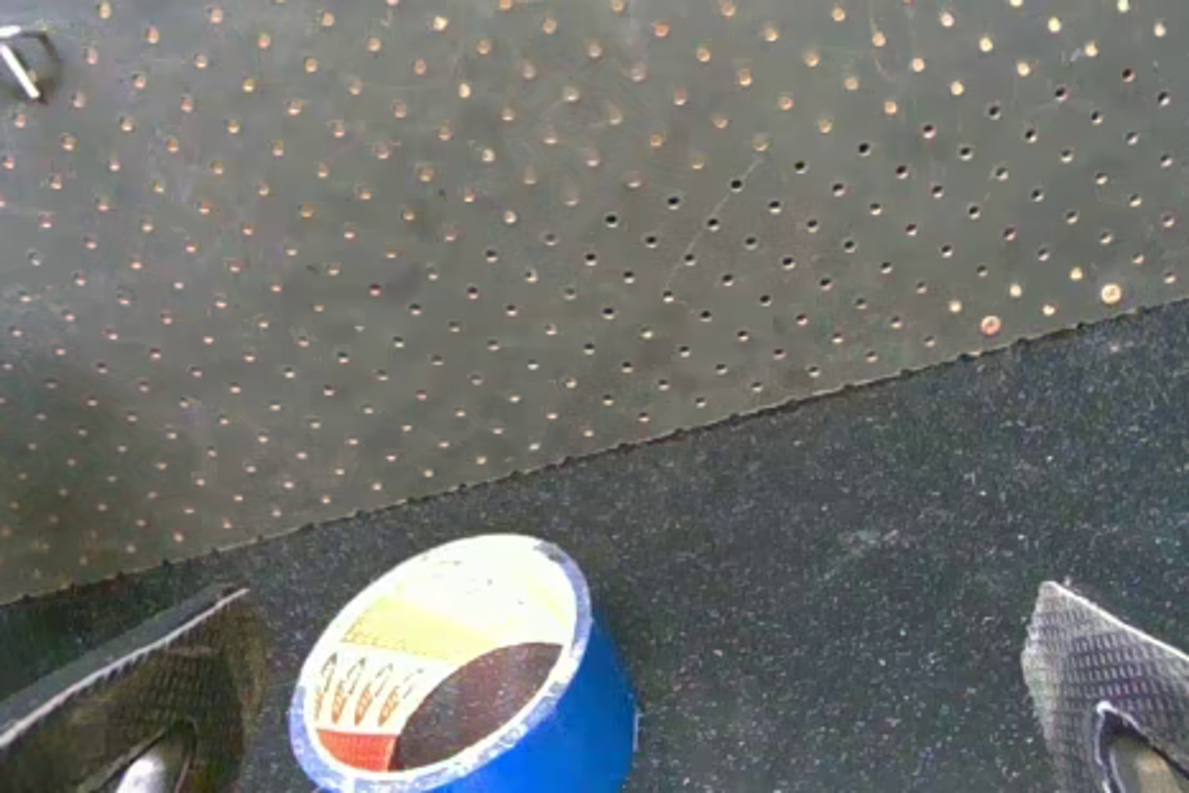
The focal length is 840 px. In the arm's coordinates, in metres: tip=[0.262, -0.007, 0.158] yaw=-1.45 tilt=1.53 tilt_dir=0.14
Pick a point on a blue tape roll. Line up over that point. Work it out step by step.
Blue tape roll: at (562, 745)
Going straight down, the gripper lands: below the image
Error right in the image ≈ -0.057 m
Error up in the image ≈ 0.063 m
Image right, in the arm's axes = (cos(yaw), sin(yaw)) = (cos(-1.45), sin(-1.45)) = (0.121, -0.993)
Image up, in the arm's axes = (-sin(yaw), cos(yaw)) = (0.993, 0.121)
Move = error right * image right + error up * image up = -0.057 * (0.121, -0.993) + 0.063 * (0.993, 0.121) = (0.056, 0.064) m
Goal = tip + move = (0.262, -0.007) + (0.056, 0.064) = (0.318, 0.057) m
Distance to move = sqrt(0.056^2 + 0.064^2) = 0.085 m
Lined up before moving (within 0.02 m)? 0.085 >= 0.02, so no
